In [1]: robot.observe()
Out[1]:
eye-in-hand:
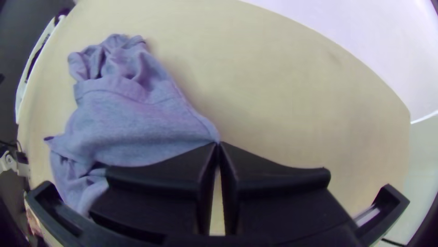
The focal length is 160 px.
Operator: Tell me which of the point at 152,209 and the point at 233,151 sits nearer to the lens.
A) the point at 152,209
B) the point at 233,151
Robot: A)
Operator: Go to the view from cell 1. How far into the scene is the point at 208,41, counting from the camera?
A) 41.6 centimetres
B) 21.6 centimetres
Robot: B)
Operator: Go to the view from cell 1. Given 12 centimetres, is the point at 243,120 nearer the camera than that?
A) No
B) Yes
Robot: A)
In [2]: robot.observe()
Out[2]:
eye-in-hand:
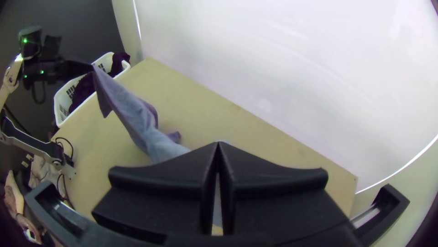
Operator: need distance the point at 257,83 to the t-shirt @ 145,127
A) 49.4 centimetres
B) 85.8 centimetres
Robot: A)
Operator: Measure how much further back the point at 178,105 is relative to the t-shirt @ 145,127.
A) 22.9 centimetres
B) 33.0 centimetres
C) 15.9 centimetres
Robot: B)
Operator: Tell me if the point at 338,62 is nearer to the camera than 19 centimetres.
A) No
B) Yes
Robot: A)
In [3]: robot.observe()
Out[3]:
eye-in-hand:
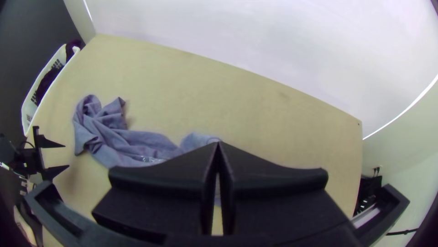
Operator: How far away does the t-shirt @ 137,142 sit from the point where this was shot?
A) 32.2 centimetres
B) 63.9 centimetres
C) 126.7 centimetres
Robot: A)
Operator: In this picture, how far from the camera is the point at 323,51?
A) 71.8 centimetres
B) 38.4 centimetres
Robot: B)
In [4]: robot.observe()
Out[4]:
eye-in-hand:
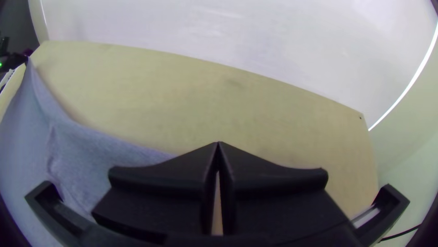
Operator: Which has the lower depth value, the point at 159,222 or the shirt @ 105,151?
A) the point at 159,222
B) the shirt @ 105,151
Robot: A)
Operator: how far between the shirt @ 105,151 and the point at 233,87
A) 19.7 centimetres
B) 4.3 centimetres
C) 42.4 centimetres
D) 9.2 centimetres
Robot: A)
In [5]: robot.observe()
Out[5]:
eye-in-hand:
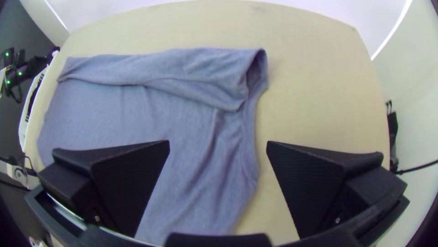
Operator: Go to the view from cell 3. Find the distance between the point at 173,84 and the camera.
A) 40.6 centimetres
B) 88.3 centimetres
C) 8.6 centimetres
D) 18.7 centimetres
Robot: A)
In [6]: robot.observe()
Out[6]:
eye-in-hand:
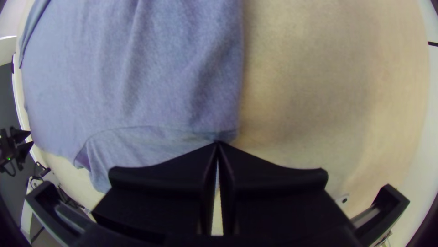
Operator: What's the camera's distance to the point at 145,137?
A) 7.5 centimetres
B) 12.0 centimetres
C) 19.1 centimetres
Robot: B)
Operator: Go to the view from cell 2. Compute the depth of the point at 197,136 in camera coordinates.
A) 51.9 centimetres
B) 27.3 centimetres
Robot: A)
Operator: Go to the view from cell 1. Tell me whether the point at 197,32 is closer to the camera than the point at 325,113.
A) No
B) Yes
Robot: A)
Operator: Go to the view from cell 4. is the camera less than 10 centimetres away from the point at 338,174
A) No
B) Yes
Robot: A)
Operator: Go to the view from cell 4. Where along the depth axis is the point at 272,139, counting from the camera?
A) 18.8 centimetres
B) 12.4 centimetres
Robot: A)
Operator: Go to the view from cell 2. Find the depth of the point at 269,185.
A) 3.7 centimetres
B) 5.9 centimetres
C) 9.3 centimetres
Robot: A)
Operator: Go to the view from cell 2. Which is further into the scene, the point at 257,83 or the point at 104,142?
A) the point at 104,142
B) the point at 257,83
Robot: B)
